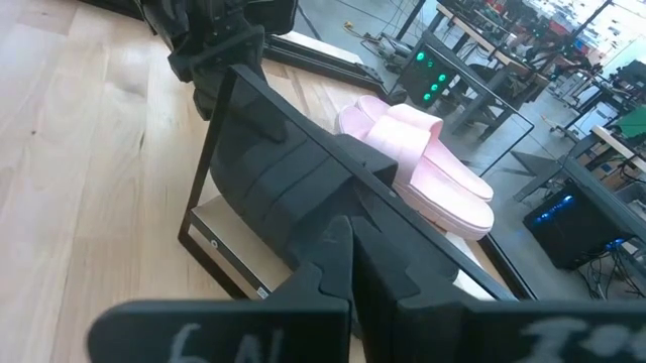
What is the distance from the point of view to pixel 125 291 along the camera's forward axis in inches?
9.61

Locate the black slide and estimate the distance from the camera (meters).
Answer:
(273, 172), 0.204 meters

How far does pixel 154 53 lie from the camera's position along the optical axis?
468mm

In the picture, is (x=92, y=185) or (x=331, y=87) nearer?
(x=92, y=185)

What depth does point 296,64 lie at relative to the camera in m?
0.660

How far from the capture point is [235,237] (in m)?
0.260

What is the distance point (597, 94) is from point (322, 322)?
441.3cm

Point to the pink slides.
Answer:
[424,165]

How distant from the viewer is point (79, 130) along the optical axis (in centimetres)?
32.3

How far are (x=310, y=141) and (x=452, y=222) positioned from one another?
28.2 cm

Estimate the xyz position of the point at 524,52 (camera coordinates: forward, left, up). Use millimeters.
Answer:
(3407, -2132, 1331)

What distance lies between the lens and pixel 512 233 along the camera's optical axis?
2.509m

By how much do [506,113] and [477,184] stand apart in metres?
3.709

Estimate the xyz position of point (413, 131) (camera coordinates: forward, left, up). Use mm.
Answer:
(428, -120, 63)

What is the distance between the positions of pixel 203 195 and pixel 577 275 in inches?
124.11

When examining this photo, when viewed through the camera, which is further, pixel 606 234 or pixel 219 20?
pixel 606 234

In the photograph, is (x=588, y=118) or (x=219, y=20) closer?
(x=219, y=20)

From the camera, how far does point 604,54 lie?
3.202m

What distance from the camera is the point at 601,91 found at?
329.7 centimetres
